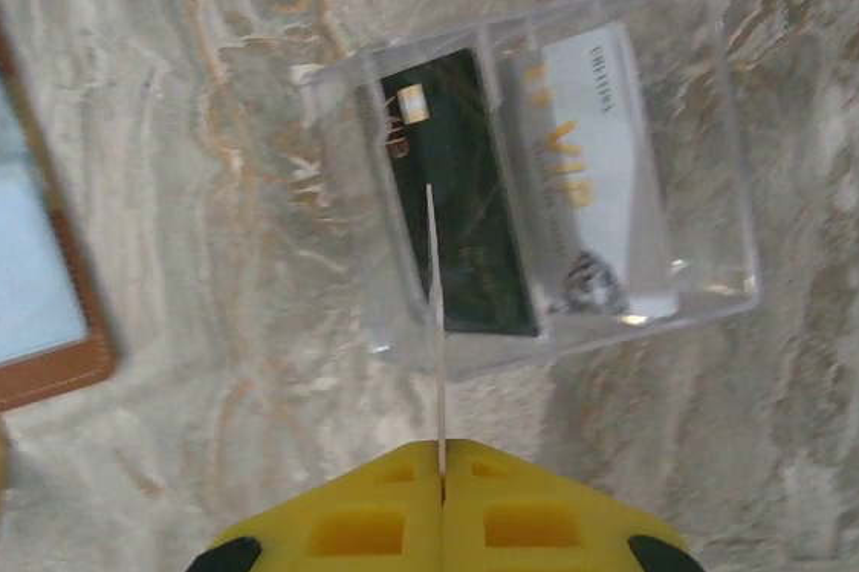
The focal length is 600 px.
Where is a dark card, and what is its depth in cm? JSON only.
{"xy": [439, 143], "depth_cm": 18.5}
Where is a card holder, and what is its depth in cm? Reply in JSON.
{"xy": [25, 318], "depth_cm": 19.4}
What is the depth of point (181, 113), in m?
0.198
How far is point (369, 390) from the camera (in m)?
0.224
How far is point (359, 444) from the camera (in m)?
0.226
